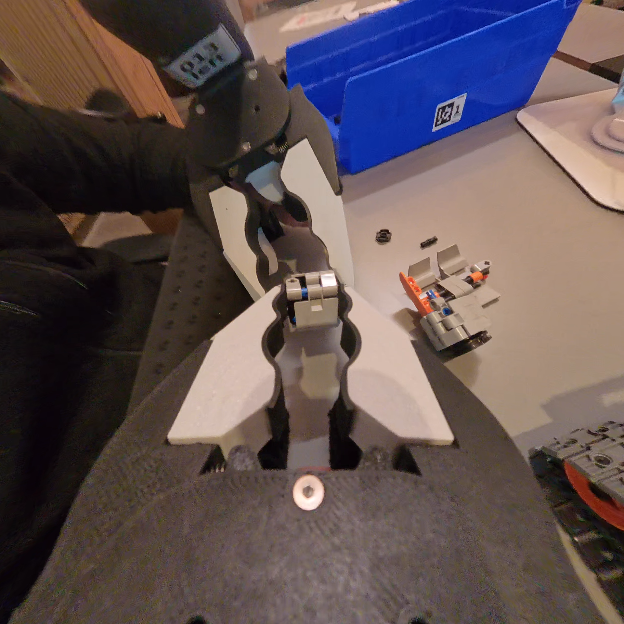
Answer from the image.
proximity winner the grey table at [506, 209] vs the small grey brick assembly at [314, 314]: The small grey brick assembly
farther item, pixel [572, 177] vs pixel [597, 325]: Pixel [572, 177]
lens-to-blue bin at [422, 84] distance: 0.285 m
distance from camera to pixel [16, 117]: 0.257 m
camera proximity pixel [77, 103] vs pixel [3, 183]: Pixel [3, 183]
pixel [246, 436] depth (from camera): 0.067 m
